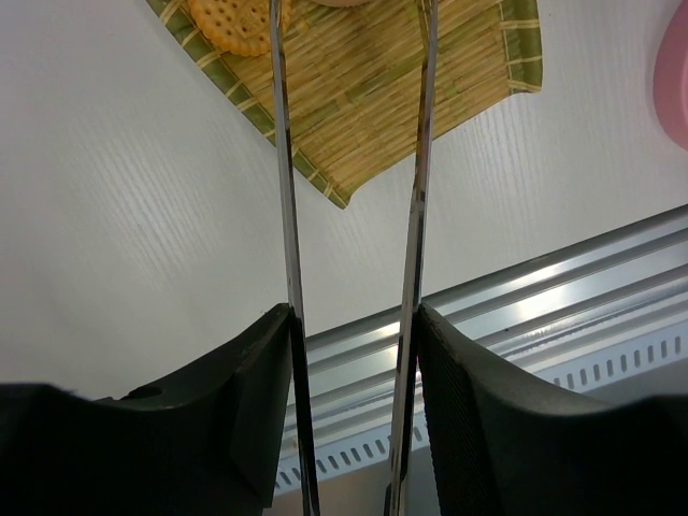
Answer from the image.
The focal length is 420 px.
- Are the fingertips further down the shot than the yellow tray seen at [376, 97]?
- Yes.
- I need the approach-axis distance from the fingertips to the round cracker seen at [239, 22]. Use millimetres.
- I'd say 127 millimetres.
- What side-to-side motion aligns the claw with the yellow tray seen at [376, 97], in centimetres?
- Around 1.2 centimetres to the right.
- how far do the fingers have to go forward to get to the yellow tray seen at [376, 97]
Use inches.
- Close to 5.0 inches.
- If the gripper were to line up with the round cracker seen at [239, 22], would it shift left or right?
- Left!
